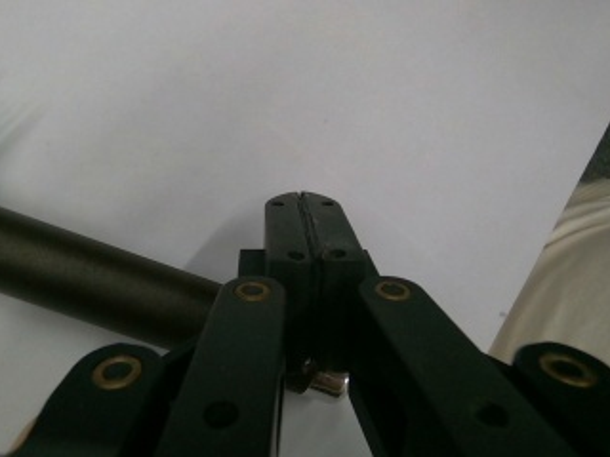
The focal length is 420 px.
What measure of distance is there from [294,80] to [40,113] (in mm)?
77

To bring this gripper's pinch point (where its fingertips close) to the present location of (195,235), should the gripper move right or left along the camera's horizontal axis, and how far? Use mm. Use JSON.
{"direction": "left", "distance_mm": 31}

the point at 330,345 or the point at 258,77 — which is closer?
the point at 330,345

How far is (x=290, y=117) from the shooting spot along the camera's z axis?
5.16 inches

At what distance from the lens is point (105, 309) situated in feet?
0.276

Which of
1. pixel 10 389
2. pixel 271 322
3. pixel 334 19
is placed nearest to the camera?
pixel 271 322

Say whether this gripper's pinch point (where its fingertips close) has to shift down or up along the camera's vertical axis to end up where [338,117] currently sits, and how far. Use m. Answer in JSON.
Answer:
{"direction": "up", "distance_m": 0.038}

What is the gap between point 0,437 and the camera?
9.0cm

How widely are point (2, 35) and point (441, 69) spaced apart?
0.142m

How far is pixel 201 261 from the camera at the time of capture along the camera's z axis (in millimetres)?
112

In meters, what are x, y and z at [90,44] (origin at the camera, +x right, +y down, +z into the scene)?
(-0.065, -0.056, 0.120)

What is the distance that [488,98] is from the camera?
15.3 centimetres

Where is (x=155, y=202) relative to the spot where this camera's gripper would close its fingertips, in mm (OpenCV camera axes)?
(-43, -9, 1)

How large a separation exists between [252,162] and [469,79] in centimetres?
8.8

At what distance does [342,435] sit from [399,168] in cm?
8.1

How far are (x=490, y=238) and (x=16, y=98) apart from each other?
0.492ft

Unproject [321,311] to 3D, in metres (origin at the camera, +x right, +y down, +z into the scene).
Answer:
(0.003, 0.016, 0.080)

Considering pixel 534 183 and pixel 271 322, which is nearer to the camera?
pixel 271 322

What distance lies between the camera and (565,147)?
0.513 ft

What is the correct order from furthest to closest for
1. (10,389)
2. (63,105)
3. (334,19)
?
(334,19) → (63,105) → (10,389)

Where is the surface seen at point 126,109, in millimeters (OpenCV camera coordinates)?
(-53, -35, 118)

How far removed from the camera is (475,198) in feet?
0.461

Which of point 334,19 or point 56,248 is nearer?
point 56,248

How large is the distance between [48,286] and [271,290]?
5.0cm

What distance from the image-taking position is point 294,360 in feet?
0.267

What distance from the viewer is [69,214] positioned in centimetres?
10.7

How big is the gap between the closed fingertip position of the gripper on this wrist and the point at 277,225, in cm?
2.3
